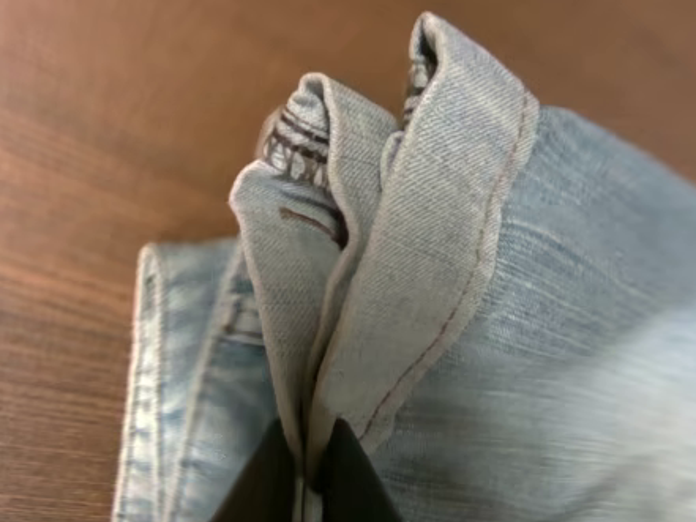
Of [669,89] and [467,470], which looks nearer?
[467,470]

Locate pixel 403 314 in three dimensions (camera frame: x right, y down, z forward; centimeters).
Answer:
(2.0, 2.0, 19.5)

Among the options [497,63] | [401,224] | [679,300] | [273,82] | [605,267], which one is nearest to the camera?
[273,82]

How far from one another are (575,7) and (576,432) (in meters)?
0.196

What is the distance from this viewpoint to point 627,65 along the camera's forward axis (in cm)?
24.5

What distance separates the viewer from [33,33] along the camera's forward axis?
0.444ft

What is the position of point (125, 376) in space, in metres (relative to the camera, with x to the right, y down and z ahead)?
(-0.068, 0.035, 0.151)

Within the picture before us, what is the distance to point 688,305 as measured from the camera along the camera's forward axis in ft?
0.943

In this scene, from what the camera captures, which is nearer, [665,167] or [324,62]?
[324,62]

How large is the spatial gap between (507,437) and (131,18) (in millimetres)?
220

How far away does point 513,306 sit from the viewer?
0.229 meters

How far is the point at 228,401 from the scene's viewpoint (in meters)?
0.164

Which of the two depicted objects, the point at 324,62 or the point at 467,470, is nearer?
the point at 324,62

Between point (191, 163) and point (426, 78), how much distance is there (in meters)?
0.095

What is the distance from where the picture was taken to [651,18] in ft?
0.823

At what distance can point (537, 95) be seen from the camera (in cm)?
22.0

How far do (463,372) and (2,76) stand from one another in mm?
194

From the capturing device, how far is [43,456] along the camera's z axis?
14.2 centimetres

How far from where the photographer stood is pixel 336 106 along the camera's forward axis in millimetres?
174

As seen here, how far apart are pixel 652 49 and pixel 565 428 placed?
0.185 metres

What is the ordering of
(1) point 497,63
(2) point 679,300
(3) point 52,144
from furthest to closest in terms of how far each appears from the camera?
(2) point 679,300, (1) point 497,63, (3) point 52,144

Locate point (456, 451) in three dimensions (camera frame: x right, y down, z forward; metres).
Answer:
(0.046, 0.081, 0.221)

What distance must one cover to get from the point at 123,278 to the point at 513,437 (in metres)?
0.181
